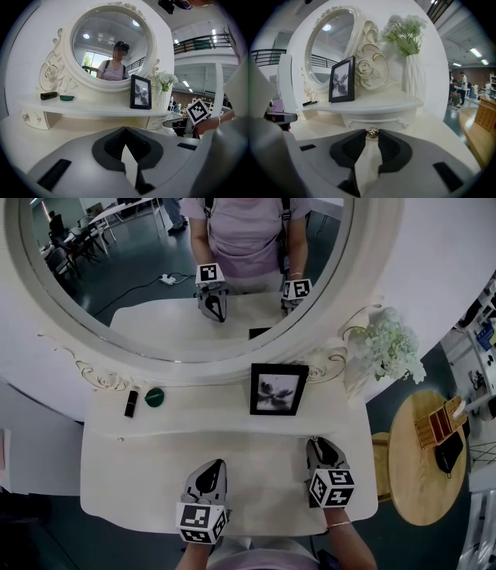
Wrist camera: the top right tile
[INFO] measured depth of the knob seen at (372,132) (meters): 0.10
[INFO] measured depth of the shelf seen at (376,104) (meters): 0.11
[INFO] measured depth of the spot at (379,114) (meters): 0.10
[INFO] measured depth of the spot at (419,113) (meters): 0.18
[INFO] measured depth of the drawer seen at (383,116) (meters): 0.11
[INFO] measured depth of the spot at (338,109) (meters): 0.12
